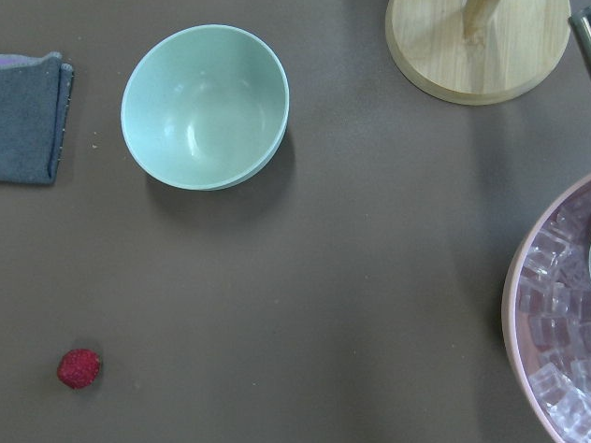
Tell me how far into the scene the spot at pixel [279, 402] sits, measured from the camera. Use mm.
That's 344 mm.
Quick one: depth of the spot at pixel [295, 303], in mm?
Estimated at 354 mm.
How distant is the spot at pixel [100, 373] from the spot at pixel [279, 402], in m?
Roughly 0.155 m in a straight line.
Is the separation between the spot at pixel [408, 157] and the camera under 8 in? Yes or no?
No
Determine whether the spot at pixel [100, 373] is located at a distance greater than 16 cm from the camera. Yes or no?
Yes
